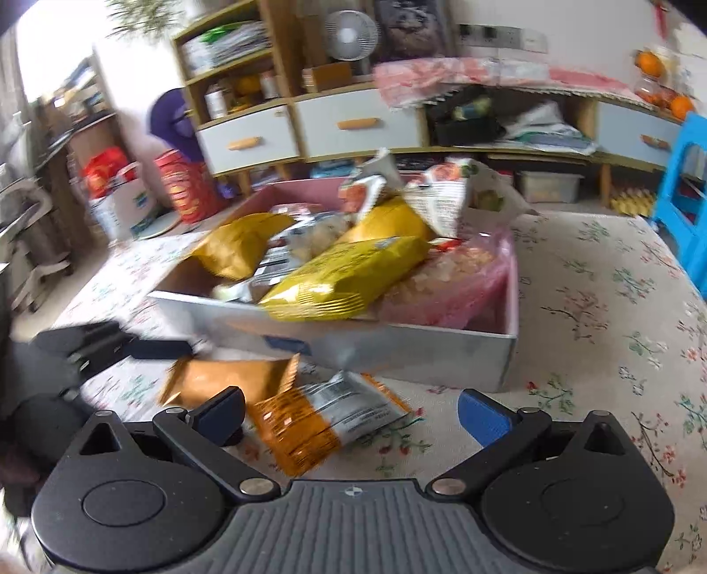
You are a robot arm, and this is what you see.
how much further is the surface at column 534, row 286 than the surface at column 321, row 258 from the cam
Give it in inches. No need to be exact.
2 in more distance.
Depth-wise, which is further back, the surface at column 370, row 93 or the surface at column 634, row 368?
The surface at column 370, row 93 is the farther one.
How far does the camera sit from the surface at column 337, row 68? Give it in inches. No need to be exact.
Approximately 31 in.
